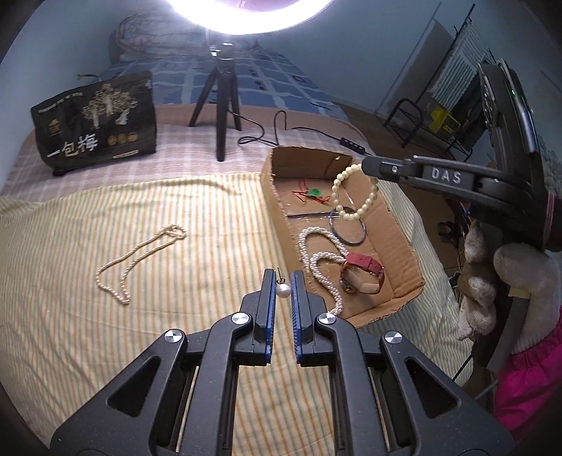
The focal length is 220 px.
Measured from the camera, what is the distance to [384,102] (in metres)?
1.764

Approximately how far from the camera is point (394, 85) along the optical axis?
1.596m

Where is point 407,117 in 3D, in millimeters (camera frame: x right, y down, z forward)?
(1108, -910, 1504)

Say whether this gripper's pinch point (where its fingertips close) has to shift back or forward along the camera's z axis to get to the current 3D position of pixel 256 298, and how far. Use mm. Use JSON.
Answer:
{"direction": "back", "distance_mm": 37}

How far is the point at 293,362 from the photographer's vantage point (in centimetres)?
20.4

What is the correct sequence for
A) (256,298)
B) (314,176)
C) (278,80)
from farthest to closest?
(278,80) > (314,176) > (256,298)

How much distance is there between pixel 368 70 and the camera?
145.6 centimetres

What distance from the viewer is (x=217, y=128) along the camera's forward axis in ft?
1.094

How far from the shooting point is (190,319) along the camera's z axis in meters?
0.200

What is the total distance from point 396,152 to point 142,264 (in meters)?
1.737

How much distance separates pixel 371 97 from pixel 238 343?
7.356 feet

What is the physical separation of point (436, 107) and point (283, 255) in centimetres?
225.0

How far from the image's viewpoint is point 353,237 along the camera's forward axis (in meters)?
0.328

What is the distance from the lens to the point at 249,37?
2.411 ft

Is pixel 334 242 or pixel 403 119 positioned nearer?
pixel 334 242

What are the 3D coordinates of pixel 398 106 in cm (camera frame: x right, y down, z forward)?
(104.7, -103.0, 152.6)

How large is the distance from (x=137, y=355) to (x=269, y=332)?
193 mm

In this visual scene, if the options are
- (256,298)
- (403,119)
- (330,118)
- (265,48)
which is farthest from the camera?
(403,119)

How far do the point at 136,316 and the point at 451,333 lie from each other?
0.503 m

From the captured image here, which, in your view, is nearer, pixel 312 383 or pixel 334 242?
pixel 312 383

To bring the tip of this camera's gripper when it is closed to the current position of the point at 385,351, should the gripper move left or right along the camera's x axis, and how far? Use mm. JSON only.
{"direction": "right", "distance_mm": 36}

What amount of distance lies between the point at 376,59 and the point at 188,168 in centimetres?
194.5

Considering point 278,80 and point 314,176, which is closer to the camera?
point 314,176

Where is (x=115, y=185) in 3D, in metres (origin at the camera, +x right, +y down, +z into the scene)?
(-0.249, -0.053, 0.250)

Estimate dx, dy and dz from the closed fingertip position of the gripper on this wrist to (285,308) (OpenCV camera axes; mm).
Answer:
(5, 67, 108)

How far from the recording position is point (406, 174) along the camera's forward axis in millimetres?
126

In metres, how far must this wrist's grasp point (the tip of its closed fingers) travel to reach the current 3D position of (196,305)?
0.135
